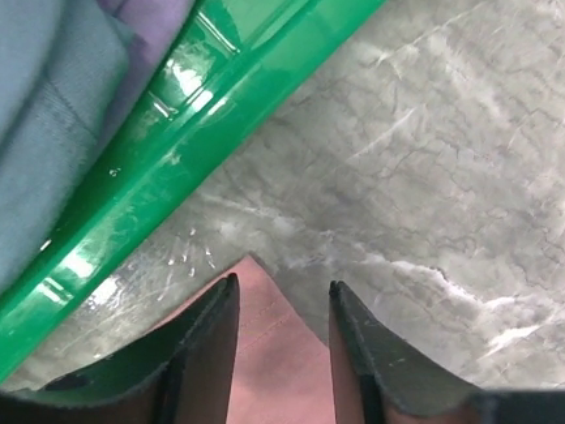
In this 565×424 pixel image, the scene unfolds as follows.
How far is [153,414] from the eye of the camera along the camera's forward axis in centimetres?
7.0

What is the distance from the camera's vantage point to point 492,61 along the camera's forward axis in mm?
178

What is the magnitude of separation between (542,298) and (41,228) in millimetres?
177

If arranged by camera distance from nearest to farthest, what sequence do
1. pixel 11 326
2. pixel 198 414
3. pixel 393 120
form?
pixel 198 414 < pixel 11 326 < pixel 393 120

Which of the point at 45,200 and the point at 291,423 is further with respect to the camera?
the point at 291,423

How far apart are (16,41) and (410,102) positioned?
0.399ft

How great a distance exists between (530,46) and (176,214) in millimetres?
138

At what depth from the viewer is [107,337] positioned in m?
0.183

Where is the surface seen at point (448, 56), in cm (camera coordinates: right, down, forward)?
(5.8, -5.4, 17.6)

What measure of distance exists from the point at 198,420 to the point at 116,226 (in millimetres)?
46

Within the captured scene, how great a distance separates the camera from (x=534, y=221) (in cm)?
18.9

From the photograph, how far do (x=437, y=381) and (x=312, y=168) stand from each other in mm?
111

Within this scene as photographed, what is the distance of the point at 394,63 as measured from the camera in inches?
6.91

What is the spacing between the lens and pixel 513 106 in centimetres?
18.1

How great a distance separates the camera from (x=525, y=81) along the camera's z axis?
0.180 metres

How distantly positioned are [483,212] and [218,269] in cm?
9.9

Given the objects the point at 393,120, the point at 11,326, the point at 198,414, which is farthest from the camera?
the point at 393,120

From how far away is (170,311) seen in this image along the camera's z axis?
0.183 meters

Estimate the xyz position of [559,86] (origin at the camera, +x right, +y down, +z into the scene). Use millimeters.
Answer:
(100, -45, 181)

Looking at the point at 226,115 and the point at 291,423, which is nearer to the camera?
the point at 226,115

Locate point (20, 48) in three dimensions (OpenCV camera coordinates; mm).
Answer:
(-55, -34, 109)

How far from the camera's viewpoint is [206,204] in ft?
0.585
